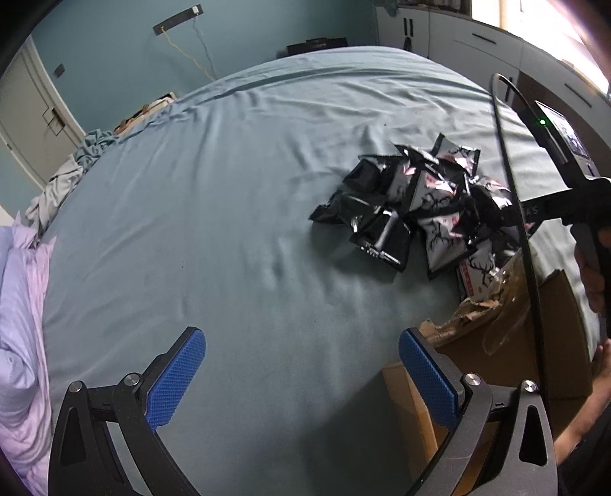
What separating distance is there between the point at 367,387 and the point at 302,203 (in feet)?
0.667

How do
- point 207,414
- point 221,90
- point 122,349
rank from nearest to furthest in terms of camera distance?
point 207,414 → point 122,349 → point 221,90

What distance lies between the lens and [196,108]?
51.8 centimetres

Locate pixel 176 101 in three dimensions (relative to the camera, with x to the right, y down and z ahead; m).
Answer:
(-0.462, -0.578, 0.620)

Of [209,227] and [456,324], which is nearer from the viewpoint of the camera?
[456,324]

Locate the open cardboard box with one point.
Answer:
[553, 343]

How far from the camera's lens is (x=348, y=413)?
161 mm

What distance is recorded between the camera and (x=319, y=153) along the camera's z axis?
305 mm

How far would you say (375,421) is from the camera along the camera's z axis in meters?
0.154

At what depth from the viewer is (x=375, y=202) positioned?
0.708 feet

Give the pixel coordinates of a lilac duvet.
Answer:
(19, 343)

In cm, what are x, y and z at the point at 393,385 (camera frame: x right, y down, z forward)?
(6.8, 9.5, 15.2)

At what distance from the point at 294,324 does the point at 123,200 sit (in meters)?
0.436

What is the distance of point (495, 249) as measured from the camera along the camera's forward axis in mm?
178

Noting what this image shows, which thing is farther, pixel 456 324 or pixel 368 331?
pixel 368 331

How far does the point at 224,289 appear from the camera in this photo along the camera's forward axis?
0.231m

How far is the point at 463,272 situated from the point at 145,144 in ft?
2.454

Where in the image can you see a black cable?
(523,229)

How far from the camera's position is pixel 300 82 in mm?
467

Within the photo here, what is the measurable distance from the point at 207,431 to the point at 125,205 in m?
0.417
